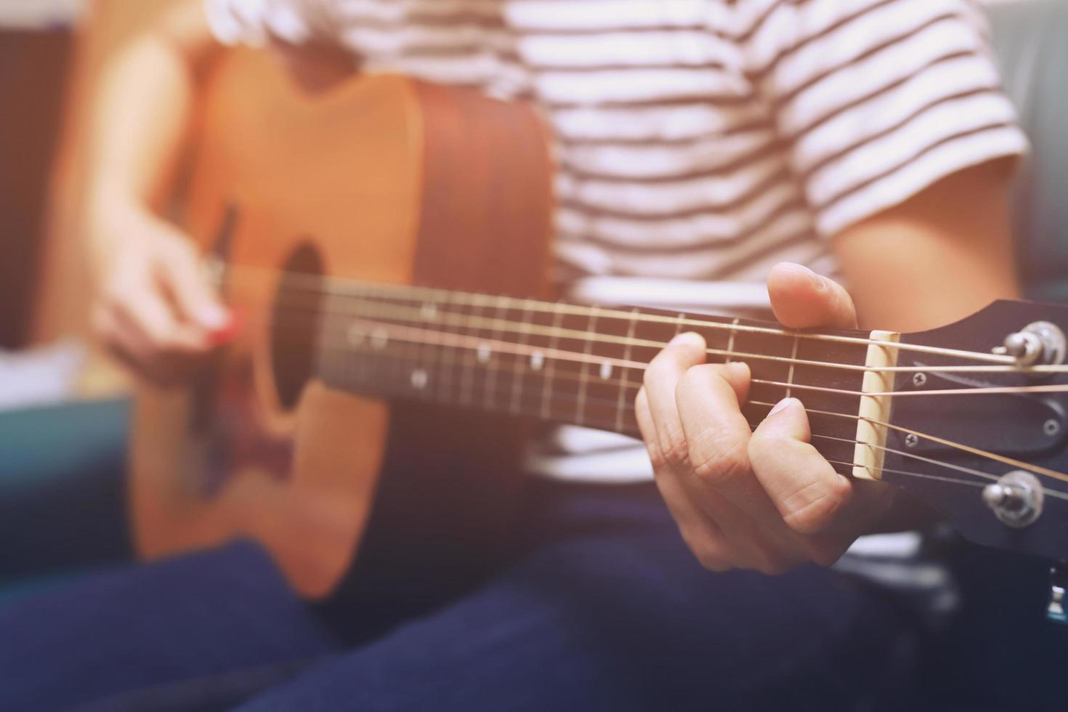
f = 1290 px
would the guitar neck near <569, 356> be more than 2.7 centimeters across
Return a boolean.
true
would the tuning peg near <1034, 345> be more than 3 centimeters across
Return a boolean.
false
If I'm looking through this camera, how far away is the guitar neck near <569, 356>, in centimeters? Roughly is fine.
50 centimeters
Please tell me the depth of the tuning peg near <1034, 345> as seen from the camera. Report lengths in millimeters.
385 millimeters
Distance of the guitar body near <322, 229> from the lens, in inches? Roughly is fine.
28 inches
